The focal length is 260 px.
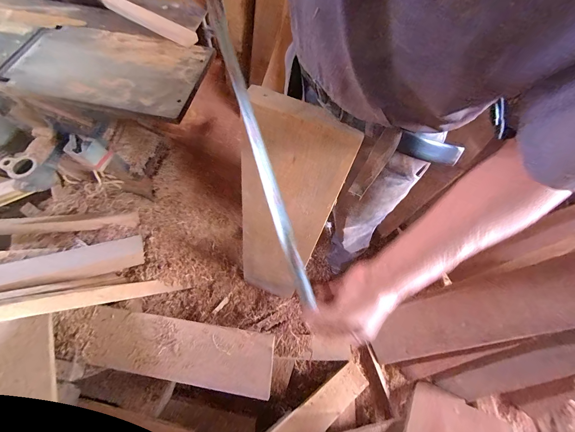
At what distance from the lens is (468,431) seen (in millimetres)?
836

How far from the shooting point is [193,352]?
0.834 metres

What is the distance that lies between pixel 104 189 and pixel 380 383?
1.334m

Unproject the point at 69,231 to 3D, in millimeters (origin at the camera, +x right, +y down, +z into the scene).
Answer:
(-924, 68, 1107)

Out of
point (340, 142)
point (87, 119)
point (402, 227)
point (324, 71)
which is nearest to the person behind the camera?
point (324, 71)

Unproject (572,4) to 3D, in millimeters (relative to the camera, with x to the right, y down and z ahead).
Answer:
(164, -122, 151)

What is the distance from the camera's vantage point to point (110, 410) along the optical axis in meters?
0.851

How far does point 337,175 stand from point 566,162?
313mm

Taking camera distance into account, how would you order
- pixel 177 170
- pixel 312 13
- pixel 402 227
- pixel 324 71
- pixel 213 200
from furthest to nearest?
pixel 213 200, pixel 177 170, pixel 402 227, pixel 324 71, pixel 312 13

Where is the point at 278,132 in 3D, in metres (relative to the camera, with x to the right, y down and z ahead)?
(-0.015, -0.145, 0.454)

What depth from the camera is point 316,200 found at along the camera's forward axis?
570 millimetres

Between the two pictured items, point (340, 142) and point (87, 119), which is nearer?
point (340, 142)

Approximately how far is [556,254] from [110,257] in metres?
1.579

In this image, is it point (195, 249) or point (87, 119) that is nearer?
point (87, 119)

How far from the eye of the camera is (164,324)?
0.870m

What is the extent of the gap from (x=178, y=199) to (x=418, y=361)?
116.1 cm

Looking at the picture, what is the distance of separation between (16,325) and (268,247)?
32.34 inches

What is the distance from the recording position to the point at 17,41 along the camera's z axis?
2.378 feet

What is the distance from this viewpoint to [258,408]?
924 millimetres

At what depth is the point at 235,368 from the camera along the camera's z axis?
81.5 cm

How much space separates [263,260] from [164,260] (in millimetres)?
416

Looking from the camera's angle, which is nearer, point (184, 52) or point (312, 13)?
point (312, 13)

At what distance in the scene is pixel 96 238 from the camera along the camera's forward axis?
3.516ft
